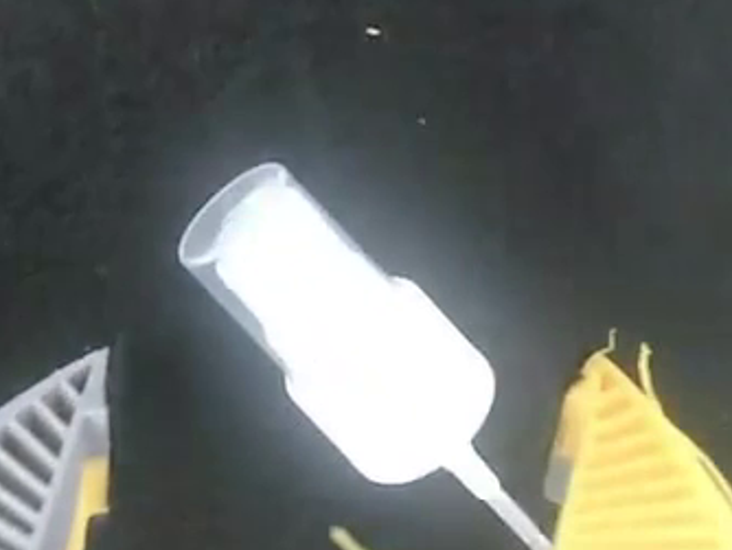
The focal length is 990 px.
The distance between the lens and pixel (93, 40) is 12.8cm.
Looking through the camera, pixel (233, 31) is about 13.5cm away.
From where the picture was taken, pixel (430, 384) is about 14.3cm away.
Pixel (93, 40) and pixel (62, 158) sit about 1.6cm from each other.
The z-distance from the camera to pixel (147, 191) is 13.6cm.
The range from the camera to pixel (244, 156) is 14.0cm.
